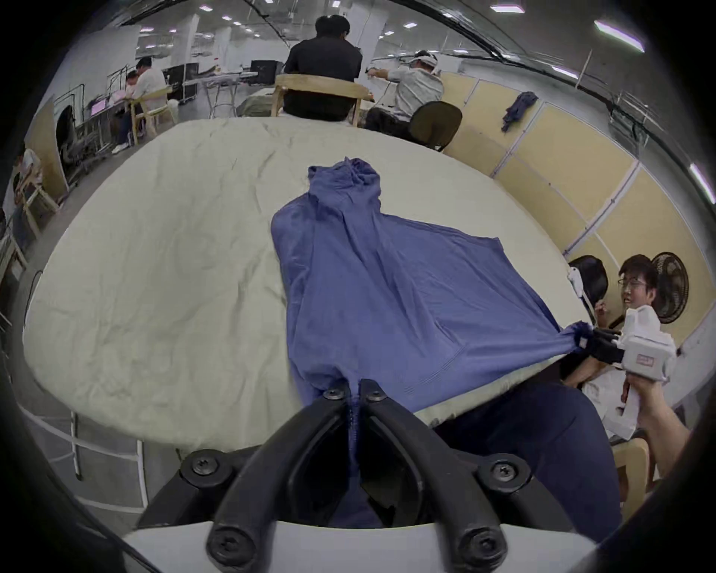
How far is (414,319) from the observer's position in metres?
0.259

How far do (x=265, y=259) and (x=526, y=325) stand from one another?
476mm

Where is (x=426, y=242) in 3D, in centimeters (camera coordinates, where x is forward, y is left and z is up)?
(39.7, -13.5, 8.8)

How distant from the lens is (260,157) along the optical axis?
447mm

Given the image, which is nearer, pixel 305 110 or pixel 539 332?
pixel 539 332

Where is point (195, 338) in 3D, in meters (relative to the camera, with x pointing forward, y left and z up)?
(0.192, 0.186, -0.058)

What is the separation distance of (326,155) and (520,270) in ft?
2.117

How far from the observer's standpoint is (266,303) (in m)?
0.244

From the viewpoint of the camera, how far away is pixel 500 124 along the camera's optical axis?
1.329m

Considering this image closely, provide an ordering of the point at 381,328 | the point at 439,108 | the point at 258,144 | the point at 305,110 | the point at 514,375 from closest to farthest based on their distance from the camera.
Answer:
1. the point at 381,328
2. the point at 514,375
3. the point at 258,144
4. the point at 305,110
5. the point at 439,108

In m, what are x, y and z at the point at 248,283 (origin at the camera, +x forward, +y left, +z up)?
(0.252, 0.142, 0.005)

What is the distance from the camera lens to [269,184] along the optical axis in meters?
0.383

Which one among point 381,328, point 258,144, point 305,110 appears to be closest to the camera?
point 381,328

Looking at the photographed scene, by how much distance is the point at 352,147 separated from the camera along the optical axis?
633 mm

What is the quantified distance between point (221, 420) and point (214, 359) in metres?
0.066

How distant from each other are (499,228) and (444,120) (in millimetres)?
1119

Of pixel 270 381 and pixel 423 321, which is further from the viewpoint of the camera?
pixel 423 321

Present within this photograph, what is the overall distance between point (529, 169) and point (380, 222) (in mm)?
1778

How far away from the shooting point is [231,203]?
0.323m

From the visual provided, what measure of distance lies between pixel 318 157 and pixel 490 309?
0.556 metres

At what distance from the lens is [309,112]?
0.919 metres

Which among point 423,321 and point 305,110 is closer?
point 423,321

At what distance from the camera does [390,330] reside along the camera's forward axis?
243 mm
